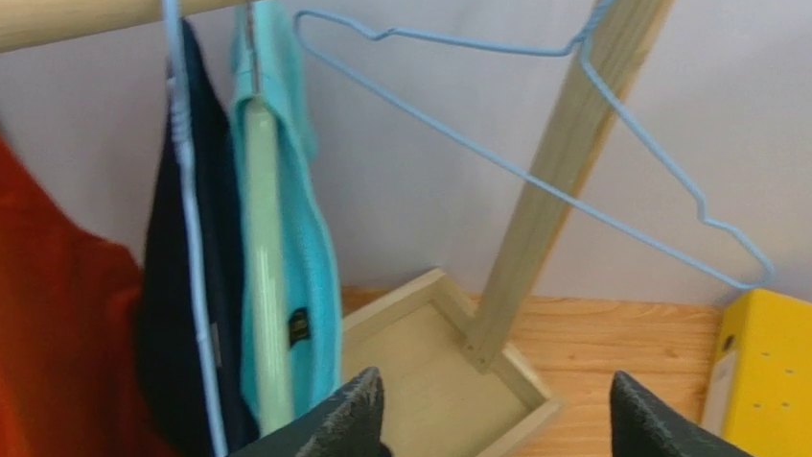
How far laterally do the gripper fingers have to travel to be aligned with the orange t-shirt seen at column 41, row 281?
Left: 31.0 centimetres.
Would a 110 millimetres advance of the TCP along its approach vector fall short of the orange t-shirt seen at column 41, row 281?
Yes.
